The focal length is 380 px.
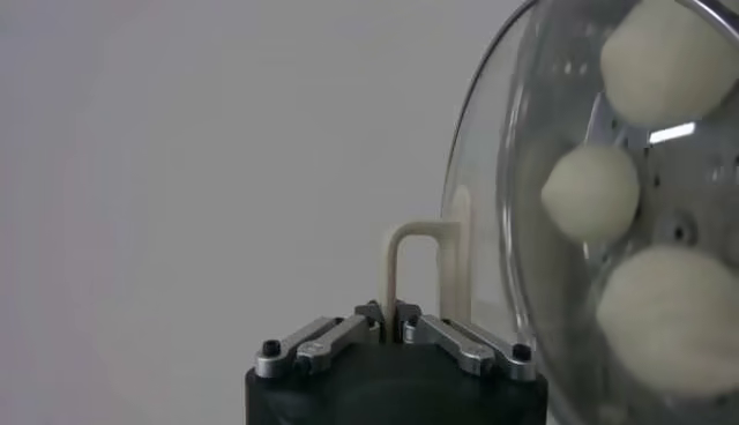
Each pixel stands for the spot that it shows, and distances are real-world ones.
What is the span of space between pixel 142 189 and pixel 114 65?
0.172 meters

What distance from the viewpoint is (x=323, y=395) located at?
13.2 centimetres

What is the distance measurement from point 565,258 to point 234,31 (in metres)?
0.481

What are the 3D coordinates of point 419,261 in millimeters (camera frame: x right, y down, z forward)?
(65, 64, 510)

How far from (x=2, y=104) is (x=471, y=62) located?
63.7 cm

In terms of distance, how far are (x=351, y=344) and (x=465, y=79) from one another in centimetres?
43.9

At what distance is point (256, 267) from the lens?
1.640 feet

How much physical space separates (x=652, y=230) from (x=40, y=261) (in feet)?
2.232

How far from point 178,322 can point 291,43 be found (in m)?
0.398

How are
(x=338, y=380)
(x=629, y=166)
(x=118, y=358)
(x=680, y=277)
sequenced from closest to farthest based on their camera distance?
(x=338, y=380) → (x=680, y=277) → (x=629, y=166) → (x=118, y=358)

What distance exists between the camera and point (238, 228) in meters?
0.499

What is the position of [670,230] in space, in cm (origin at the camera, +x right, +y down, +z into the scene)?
(17.6, 1.0, 22.1)

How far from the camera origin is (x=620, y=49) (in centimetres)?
20.4

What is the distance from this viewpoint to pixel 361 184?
0.514 m

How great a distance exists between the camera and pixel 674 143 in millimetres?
218

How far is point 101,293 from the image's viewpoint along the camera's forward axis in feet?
1.645

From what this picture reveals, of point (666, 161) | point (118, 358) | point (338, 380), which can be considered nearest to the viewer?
point (338, 380)

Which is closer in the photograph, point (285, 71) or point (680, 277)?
point (680, 277)

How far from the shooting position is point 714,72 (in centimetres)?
18.4

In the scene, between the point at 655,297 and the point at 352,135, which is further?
the point at 352,135

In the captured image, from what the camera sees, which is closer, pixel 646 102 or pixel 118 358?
pixel 646 102

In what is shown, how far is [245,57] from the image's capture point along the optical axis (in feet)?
1.648

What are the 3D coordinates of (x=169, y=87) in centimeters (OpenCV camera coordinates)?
(-26.9, -16.8, 50.1)
